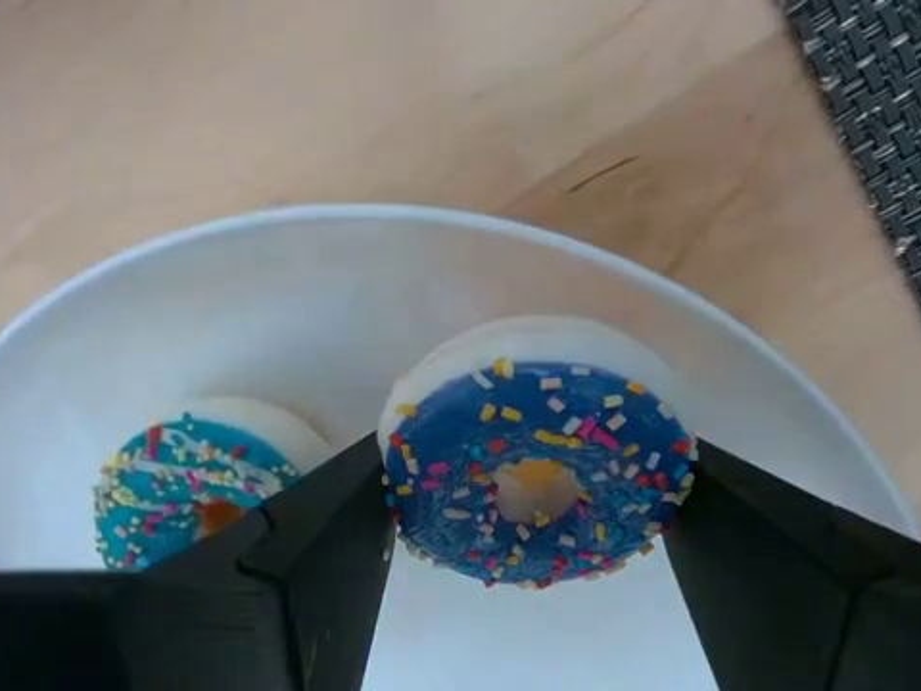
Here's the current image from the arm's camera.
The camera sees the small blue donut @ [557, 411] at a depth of 8 centimetres.
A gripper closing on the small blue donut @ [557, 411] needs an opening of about 4 centimetres.
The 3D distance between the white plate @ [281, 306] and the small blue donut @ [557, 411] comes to 4 centimetres.
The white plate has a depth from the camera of 9 centimetres.
